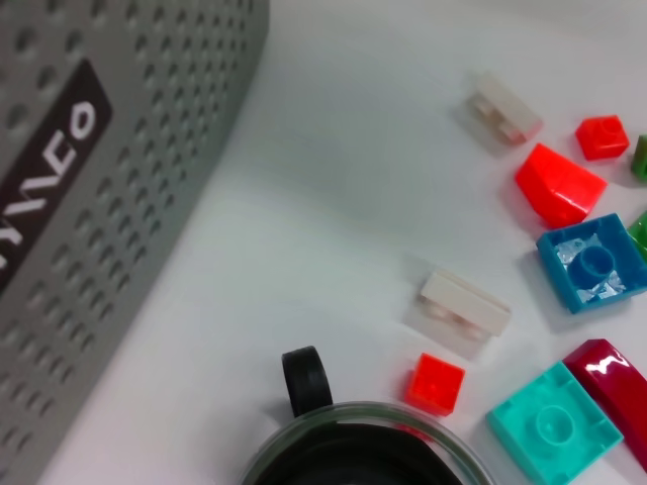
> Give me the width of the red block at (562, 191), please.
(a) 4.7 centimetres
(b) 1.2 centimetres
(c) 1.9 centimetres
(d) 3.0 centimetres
d
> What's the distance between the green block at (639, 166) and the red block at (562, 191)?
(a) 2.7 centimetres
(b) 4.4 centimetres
b
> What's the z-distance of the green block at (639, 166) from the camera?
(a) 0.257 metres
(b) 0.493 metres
a
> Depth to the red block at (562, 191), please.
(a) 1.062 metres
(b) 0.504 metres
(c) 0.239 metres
c
